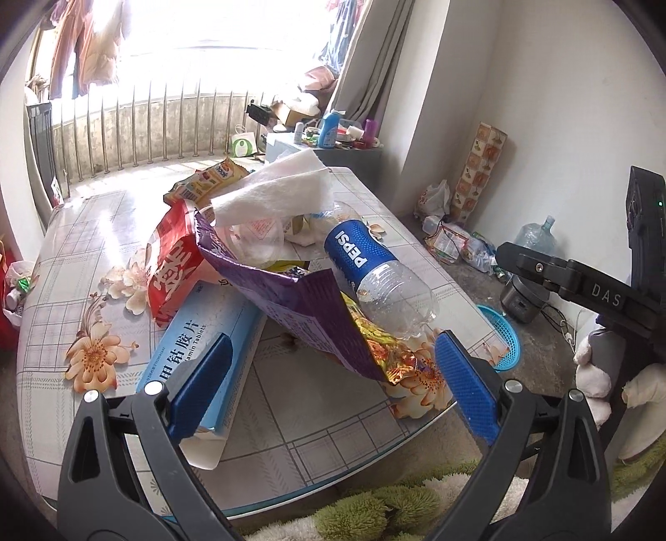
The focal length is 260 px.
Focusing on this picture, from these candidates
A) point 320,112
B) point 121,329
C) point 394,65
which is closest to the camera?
point 121,329

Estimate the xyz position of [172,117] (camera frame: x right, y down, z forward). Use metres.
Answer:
(-1.417, -1.289, 1.615)

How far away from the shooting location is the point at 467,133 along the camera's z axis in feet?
4.89

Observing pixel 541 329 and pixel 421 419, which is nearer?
pixel 421 419

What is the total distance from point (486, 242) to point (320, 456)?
5.884 ft

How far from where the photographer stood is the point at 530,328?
3.400ft

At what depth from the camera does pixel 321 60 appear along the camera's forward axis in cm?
163.3

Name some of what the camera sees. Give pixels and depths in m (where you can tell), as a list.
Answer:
- purple noodle wrapper [291, 304]: 0.100 m
- empty Pepsi bottle [375, 271]: 0.253 m
- flower-patterned table [316, 441]: 0.167 m
- red packet [175, 266]: 0.208 m
- light blue tablet box [200, 350]
- yellow snack bag [212, 179]: 0.280 m

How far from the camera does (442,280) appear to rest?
372 mm

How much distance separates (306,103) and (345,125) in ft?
1.04

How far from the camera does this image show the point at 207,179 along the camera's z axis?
0.28m

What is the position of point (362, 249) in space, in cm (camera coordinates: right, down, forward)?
(2.9, -1.6, 27.3)

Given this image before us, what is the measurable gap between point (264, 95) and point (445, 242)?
2.03 m

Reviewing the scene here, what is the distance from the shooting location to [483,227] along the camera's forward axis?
163.9 cm

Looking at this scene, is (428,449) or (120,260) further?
(120,260)

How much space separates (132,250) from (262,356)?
9.95 inches

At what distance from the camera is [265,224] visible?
0.955 feet

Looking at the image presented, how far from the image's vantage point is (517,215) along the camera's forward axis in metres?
1.39
